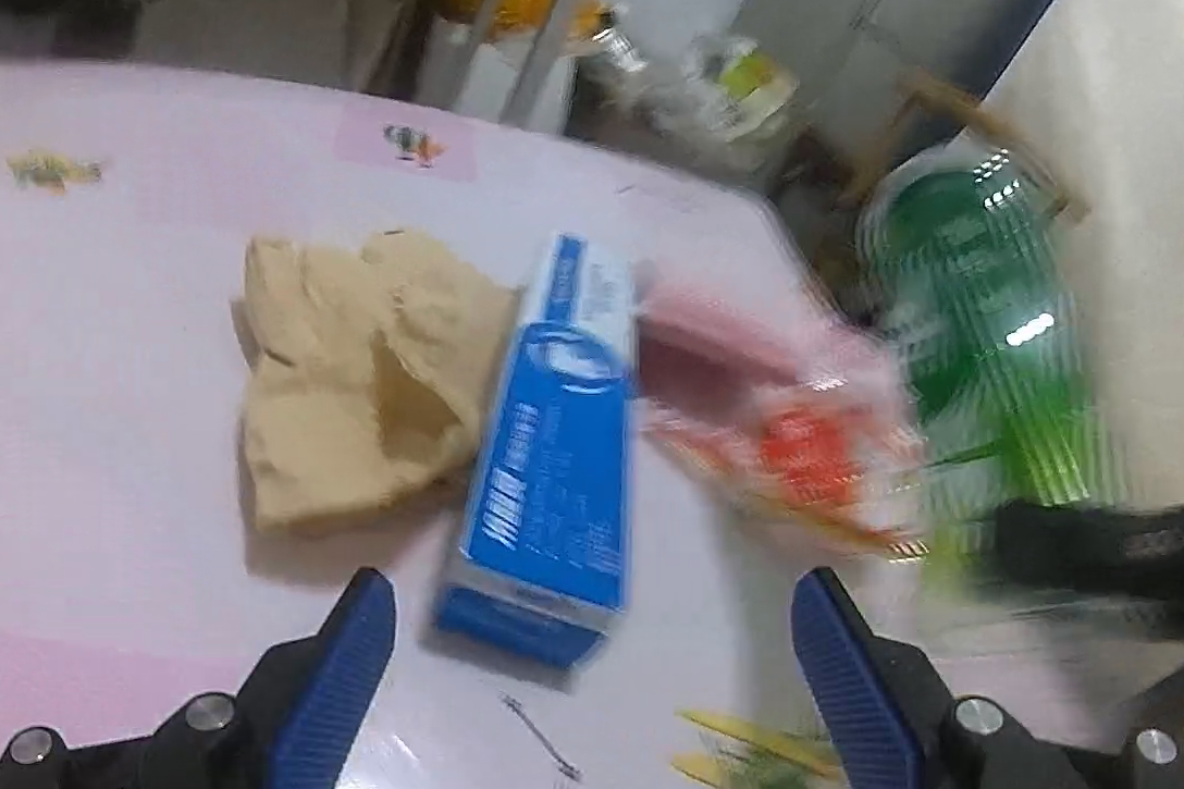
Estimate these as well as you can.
Is the blue box's width bigger than 0.8 inches?
(1) Yes
(2) No
1
Distance, the crumpled brown paper seen at column 347, row 391 to the blue box seen at column 547, row 455?
(1) 3.0 inches
(2) 1.6 inches
1
